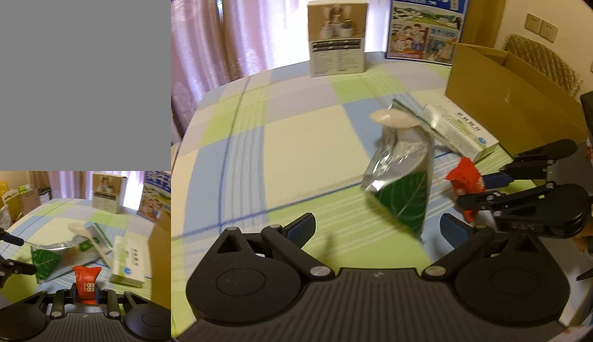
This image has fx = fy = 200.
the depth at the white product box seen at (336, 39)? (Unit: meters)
0.343 metres
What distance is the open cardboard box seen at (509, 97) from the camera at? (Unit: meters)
0.246 metres
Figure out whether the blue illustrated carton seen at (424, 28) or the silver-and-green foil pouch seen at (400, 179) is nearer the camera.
the silver-and-green foil pouch
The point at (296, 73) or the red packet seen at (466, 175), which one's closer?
the red packet seen at (466, 175)
